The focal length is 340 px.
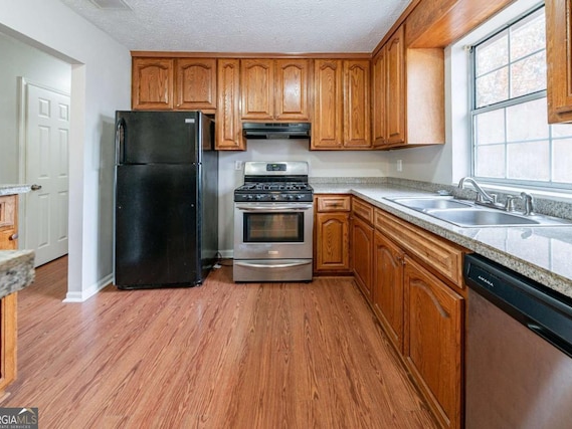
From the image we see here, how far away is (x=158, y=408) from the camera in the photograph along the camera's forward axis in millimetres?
1549

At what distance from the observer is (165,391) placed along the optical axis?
167cm

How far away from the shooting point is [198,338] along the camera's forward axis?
2192 mm

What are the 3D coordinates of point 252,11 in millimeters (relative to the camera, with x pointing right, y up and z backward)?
(-255, 1573, -2666)

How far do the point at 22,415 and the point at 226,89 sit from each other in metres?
3.08

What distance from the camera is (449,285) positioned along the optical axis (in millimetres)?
1260

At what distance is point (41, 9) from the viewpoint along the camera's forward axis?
2362 mm

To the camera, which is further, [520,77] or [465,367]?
[520,77]

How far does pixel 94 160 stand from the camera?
304cm

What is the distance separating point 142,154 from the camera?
9.94 ft

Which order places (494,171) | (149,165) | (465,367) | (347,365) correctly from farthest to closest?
1. (149,165)
2. (494,171)
3. (347,365)
4. (465,367)

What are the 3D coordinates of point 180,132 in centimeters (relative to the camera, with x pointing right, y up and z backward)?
(-92, 72, -304)

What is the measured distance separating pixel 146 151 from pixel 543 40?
2.90 meters

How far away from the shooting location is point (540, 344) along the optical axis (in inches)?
31.6

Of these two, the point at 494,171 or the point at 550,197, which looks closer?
the point at 550,197

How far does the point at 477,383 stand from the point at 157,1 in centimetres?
299

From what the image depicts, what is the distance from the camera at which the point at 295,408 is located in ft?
5.04

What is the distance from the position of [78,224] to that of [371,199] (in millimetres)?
2362

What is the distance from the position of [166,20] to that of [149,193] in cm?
144

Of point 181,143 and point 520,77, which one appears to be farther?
point 181,143

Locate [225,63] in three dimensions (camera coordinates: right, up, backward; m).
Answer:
(-0.63, 1.57, -3.60)

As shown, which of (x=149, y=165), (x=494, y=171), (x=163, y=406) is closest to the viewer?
(x=163, y=406)

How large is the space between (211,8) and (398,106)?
5.37 ft
